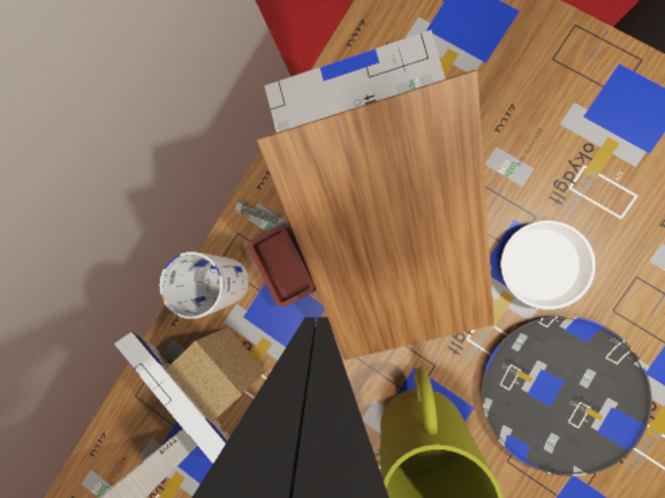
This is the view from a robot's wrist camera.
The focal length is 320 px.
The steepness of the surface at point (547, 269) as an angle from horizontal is 0°.
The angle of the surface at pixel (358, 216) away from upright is 59°.
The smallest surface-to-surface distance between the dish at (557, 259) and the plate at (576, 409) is 0.9 centimetres.
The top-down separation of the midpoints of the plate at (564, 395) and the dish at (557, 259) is 12.4 centimetres.
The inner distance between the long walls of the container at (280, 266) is 3.4 centimetres.
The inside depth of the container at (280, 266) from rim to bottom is 1.4 centimetres.
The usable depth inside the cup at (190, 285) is 6.4 centimetres.
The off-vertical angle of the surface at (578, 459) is 70°.
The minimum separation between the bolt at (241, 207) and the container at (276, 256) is 0.7 centimetres.
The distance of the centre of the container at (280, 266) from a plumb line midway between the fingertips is 7.4 centimetres.
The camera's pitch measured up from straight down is 9°.
